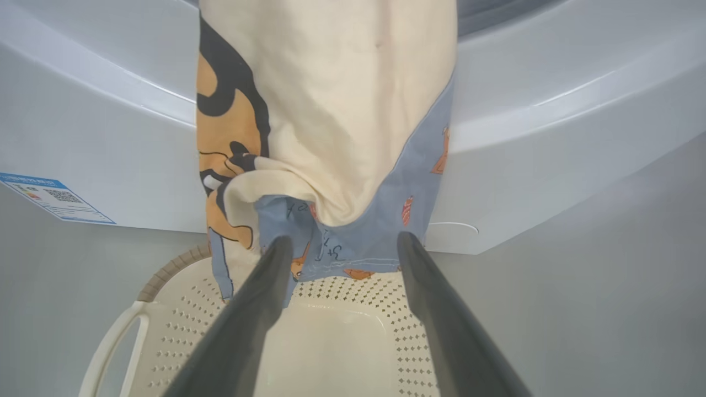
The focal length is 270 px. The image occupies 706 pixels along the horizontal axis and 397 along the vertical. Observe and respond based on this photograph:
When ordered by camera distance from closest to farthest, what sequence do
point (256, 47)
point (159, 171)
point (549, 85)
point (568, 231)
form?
point (256, 47)
point (549, 85)
point (159, 171)
point (568, 231)

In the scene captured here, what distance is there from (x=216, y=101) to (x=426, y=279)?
149mm

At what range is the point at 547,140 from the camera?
21.0 centimetres

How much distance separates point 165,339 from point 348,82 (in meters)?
0.276

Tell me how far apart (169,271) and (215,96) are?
0.171 meters

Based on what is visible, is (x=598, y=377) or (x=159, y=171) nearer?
(x=159, y=171)

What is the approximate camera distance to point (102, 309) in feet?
1.054

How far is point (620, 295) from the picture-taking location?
49.5 centimetres

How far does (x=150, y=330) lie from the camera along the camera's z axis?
0.746ft

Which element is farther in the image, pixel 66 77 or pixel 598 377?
pixel 598 377

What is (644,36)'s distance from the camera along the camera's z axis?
5.92 inches

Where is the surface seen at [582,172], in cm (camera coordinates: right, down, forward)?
(21.6, -3.8, 24.8)

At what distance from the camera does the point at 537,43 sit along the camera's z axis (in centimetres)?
16.3

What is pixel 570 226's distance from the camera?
1.848 ft

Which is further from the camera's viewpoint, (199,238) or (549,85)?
(199,238)

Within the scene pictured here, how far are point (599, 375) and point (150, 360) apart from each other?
1.994 feet

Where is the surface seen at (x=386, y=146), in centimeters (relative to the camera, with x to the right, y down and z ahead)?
(1.9, -3.8, 15.5)

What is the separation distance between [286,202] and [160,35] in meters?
0.125

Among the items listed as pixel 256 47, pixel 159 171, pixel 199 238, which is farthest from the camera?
pixel 199 238

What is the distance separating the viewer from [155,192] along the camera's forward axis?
269 mm

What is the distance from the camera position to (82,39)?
0.151 m

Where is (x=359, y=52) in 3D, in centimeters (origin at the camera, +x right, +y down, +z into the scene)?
(0.3, -8.0, 13.2)

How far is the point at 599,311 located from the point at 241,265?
0.605 meters
